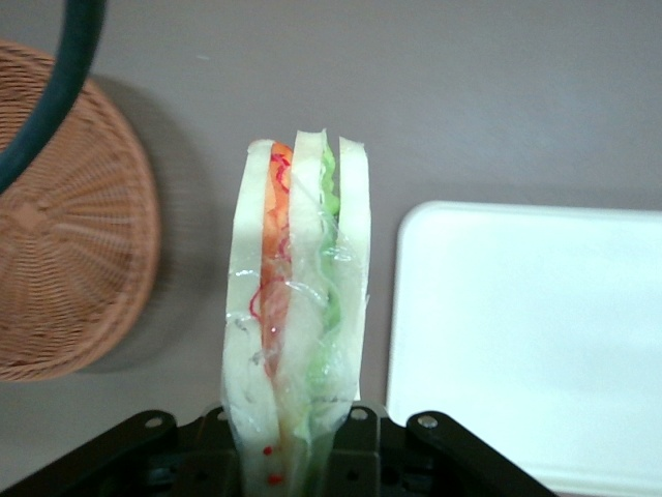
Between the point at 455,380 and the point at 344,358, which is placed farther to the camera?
the point at 455,380

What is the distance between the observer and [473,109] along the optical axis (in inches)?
13.54

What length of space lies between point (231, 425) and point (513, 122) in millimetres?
337

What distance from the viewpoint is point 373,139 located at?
35.5 centimetres

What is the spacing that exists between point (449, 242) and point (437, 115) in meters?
0.11

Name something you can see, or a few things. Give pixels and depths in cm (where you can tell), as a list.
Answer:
- basket (72, 258): 38.0 cm
- dark cable (53, 94)
- tray (527, 343): 36.6 cm
- sandwich (298, 312): 11.0 cm

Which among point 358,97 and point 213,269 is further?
point 213,269

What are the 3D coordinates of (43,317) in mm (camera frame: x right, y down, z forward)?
(-287, 63, 394)

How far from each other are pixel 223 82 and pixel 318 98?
0.09m

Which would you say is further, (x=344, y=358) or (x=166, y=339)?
(x=166, y=339)

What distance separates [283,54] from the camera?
35.2cm

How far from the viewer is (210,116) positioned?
36.5 cm

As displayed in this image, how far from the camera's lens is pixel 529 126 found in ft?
1.12

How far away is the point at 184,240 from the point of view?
0.38 meters

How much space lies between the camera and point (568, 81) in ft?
1.09

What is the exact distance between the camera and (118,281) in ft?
1.24

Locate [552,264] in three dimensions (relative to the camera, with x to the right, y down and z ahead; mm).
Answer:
(194, 9, 355)

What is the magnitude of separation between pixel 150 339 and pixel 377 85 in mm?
325
